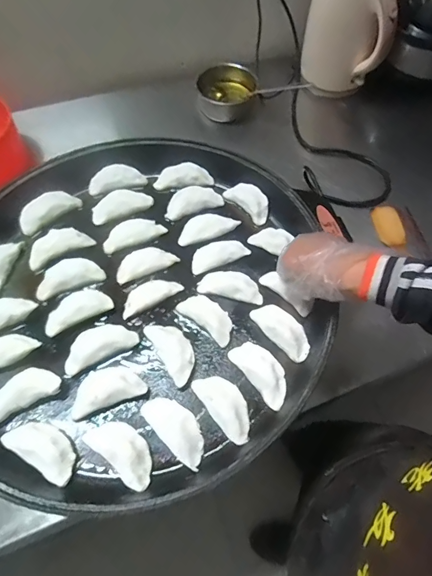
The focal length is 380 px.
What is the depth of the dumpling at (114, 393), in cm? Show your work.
Edge pixels: (71, 414), (147, 385)
Physical span: about 10.4 cm
Span in the image = sqrt((147 - 71)^2 + (414 - 385)^2) = 81 px
Depth = focal length * physical span / span in the image = 380 * 10.4 / 81 = 48.8 cm
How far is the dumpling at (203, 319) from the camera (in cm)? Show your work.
Edge pixels: (181, 302), (230, 341)
Physical span: about 9.0 cm
Span in the image = sqrt((230 - 181)^2 + (341 - 302)^2) = 63 px
Depth = focal length * physical span / span in the image = 380 * 9.0 / 63 = 54.3 cm
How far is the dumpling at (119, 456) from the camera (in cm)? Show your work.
Edge pixels: (90, 430), (147, 488)
Physical span: about 9.7 cm
Span in the image = sqrt((147 - 90)^2 + (488 - 430)^2) = 81 px
Depth = focal length * physical span / span in the image = 380 * 9.7 / 81 = 45.5 cm
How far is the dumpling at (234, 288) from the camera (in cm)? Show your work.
Edge pixels: (197, 284), (263, 298)
Physical span: about 10.2 cm
Span in the image = sqrt((263 - 197)^2 + (298 - 284)^2) = 67 px
Depth = focal length * physical span / span in the image = 380 * 10.2 / 67 = 57.9 cm
